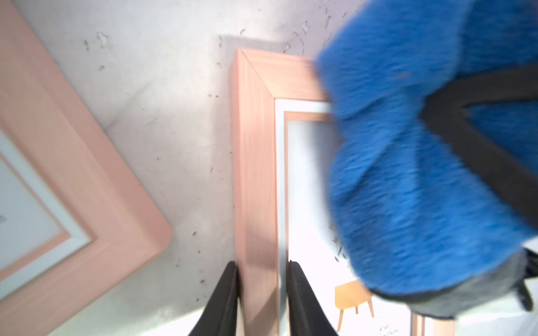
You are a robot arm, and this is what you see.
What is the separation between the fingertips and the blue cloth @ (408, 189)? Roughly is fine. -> 3 inches
